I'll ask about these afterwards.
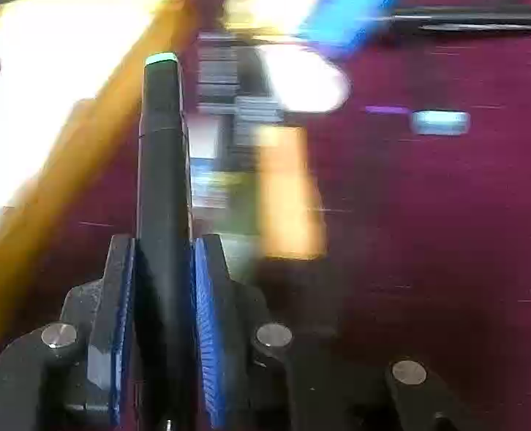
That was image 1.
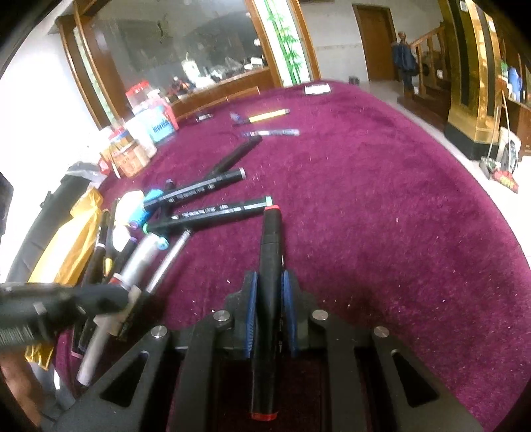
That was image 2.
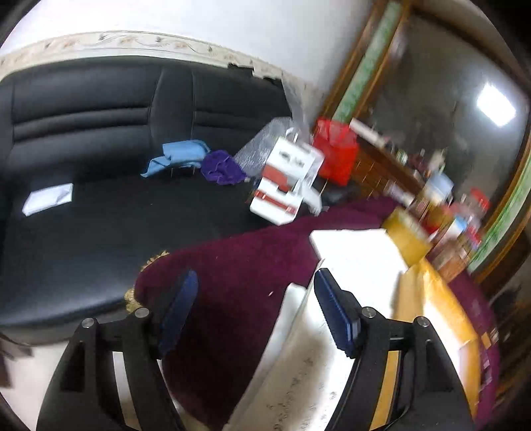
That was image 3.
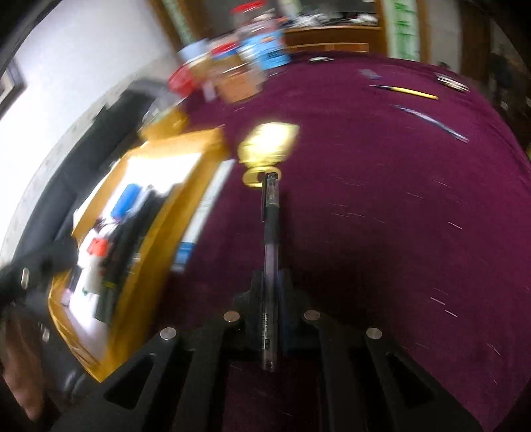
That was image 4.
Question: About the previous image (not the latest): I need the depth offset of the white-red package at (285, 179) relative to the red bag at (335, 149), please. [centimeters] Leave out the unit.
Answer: -19.2

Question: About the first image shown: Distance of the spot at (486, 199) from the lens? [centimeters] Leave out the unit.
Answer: 19.5

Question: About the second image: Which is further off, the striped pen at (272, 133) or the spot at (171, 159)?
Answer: spot at (171, 159)

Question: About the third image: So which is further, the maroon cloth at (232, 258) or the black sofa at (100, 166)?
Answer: black sofa

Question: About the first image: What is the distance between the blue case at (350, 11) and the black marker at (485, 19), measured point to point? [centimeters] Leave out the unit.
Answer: 8.8

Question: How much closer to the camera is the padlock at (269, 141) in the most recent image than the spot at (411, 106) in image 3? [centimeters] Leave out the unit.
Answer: 80.3

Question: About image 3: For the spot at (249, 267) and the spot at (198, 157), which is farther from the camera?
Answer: spot at (198, 157)

